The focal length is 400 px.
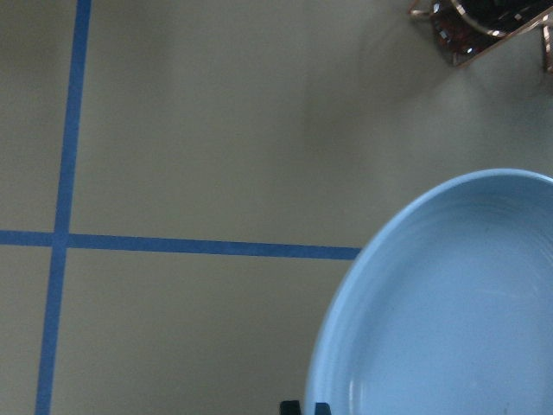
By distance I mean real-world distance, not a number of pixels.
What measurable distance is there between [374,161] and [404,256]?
0.155 metres

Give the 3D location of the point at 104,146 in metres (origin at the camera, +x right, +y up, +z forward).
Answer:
(-0.126, 0.046, 0.292)

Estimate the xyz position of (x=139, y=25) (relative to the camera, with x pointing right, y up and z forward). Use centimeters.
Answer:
(-10.3, 13.8, 30.0)

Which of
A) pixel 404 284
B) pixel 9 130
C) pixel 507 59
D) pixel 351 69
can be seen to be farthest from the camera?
pixel 507 59

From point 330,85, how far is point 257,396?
24.6 cm

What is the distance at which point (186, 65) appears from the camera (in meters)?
0.304

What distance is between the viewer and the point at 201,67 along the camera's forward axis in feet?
1.003

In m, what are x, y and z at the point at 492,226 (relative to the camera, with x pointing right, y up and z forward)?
(0.105, -0.008, 0.195)

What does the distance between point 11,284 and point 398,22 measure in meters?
0.356

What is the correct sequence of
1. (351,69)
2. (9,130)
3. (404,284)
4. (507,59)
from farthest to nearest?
(507,59), (351,69), (9,130), (404,284)

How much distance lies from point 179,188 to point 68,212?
79 millimetres

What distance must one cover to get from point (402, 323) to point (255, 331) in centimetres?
14.4

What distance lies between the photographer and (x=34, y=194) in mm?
284

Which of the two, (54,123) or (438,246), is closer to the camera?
(438,246)

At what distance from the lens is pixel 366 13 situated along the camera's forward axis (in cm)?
32.7

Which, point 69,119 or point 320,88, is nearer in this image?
point 69,119

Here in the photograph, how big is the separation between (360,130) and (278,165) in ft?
0.240

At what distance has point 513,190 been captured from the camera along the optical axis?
191 mm

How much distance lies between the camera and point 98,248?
0.288 metres

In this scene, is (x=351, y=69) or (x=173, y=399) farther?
(x=351, y=69)

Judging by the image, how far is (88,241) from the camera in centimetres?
28.8

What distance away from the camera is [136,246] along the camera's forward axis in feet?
0.959

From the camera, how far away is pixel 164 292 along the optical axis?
0.964ft
